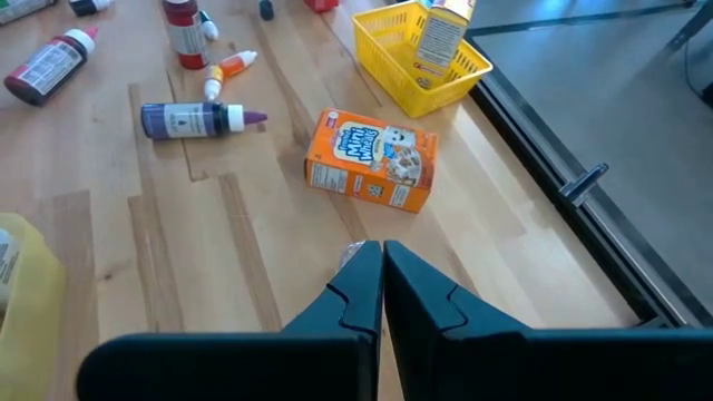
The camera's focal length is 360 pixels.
From the lens, the surface at <290, 37> is about 19.5in away.
Seen from the camera, of the surface at <37, 62> and the surface at <583, 165> the further one is the surface at <583, 165>.
With the surface at <312, 148> set to zero depth, the surface at <544, 126> sits at 57.4in.
Between the surface at <694, 270> and the surface at <626, 289>, the one closer to the camera is the surface at <626, 289>.
The vector from the surface at <37, 62> to the surface at <312, 148> has a length of 11.6in.
The distance of the surface at <544, 126> from the surface at <583, 165> is about 10.5in.
